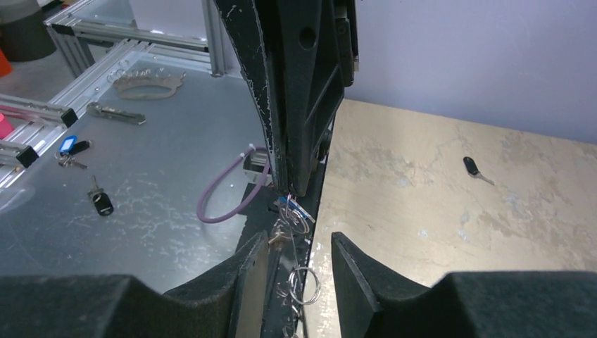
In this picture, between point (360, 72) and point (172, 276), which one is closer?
point (172, 276)

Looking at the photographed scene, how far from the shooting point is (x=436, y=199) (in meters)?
0.57

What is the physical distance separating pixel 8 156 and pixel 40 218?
0.464ft

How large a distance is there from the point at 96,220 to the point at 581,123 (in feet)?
3.37

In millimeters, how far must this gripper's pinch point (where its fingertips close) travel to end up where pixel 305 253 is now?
340

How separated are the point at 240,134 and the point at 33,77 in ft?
6.70

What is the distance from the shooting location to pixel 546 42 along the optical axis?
60.3 cm

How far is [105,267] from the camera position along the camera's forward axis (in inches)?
16.90

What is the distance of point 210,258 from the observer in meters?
0.45

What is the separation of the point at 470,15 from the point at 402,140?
27.4cm

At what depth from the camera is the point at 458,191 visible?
0.58 meters

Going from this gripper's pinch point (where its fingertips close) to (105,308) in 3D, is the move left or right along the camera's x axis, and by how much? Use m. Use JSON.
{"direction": "left", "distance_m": 0.019}

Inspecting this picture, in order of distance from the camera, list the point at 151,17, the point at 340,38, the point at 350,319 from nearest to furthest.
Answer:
the point at 350,319
the point at 340,38
the point at 151,17

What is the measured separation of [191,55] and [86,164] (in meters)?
0.40

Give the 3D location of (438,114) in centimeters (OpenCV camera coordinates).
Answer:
(33.8, -14.5, 76.2)

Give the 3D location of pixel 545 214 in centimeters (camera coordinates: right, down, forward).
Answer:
(45.2, 7.9, 56.5)

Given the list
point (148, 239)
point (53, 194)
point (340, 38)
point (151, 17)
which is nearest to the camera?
point (340, 38)

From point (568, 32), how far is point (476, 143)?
258 millimetres

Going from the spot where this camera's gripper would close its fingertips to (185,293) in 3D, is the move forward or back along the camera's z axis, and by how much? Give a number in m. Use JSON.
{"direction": "back", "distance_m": 0.074}

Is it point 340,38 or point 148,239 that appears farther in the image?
point 148,239

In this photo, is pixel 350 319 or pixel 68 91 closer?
pixel 350 319

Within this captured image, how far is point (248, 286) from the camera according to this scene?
9.2cm

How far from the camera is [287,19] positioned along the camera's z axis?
0.14 m

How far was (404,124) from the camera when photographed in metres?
0.70

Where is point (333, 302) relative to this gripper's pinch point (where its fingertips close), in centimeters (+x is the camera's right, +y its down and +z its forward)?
(4.4, 14.8, 28.6)

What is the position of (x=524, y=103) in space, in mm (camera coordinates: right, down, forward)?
(511, -161, 701)

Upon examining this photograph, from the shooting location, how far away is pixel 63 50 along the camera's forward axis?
3.312 ft
